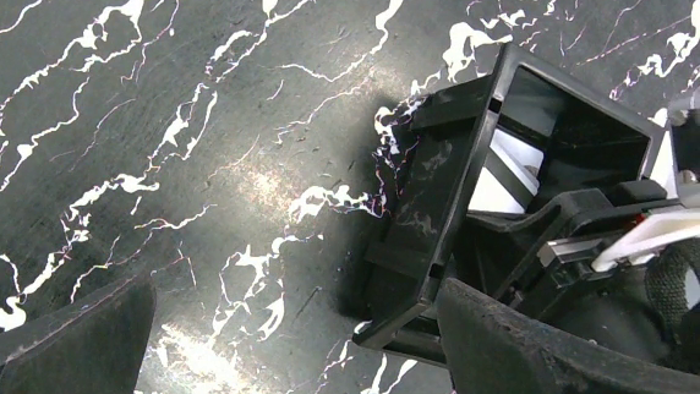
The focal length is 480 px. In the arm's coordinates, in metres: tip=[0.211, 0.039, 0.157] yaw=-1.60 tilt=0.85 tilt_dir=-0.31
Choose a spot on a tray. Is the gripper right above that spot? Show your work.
Tray: pixel (431, 211)
Spot straight below the gripper: (226, 243)
Offset right in the image ~ 0.104 m
Offset up in the image ~ 0.020 m
Image right, in the arm's axes = (cos(yaw), sin(yaw)) = (cos(-1.60), sin(-1.60)) = (-0.029, -1.000)
Image up, in the arm's axes = (-sin(yaw), cos(yaw)) = (1.000, -0.029)
Move = offset right * image right + offset up * image up = 0.104 * (-0.029, -1.000) + 0.020 * (1.000, -0.029) = (0.017, -0.105) m
New position = tip + move = (0.211, 0.039) + (0.017, -0.105) = (0.228, -0.066) m
Distance to move = sqrt(0.017**2 + (-0.105)**2) = 0.106 m
Lined up (within 0.02 m)? 0.106 >= 0.02, so no
